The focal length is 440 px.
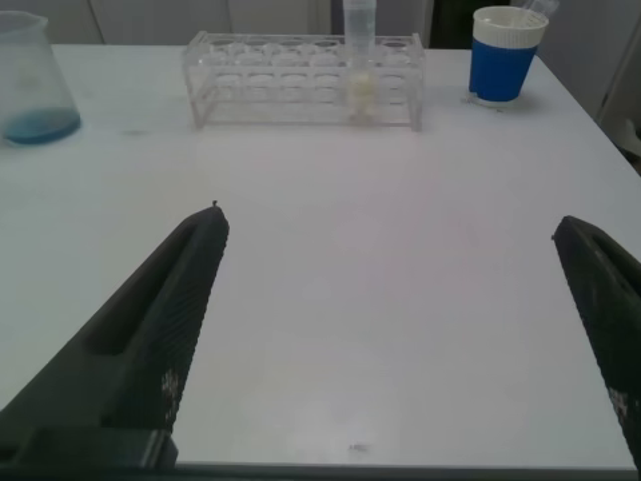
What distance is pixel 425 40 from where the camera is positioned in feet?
3.755

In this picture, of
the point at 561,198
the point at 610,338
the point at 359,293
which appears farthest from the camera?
the point at 561,198

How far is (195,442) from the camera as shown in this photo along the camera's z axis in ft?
0.730

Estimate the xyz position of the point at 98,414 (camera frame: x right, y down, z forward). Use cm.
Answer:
(-3.3, 2.6, 6.7)

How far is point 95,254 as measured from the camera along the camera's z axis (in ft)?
1.083

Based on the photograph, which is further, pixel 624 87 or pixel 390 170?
pixel 624 87

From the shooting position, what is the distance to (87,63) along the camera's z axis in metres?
0.610

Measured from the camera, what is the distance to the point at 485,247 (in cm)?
31.6

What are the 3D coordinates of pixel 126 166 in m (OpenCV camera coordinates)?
(-0.180, -0.069, 0.419)

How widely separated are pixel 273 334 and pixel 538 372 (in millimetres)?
158

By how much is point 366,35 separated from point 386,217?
0.193 metres

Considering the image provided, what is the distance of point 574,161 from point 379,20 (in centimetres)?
94.9

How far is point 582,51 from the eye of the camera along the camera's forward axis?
54.48 inches

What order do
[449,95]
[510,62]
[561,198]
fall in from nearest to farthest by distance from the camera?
[561,198] → [510,62] → [449,95]

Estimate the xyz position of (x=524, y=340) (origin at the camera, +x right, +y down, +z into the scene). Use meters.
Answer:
(0.125, 0.061, 0.255)

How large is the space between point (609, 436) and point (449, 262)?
140 millimetres

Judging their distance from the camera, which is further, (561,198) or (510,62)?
(510,62)

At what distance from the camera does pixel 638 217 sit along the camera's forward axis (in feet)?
1.098

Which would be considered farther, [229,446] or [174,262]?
[229,446]

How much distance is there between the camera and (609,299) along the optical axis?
3.55 inches

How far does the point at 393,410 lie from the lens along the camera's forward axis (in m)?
0.228

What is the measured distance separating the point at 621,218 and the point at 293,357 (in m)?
0.287

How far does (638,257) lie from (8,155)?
1.847 feet
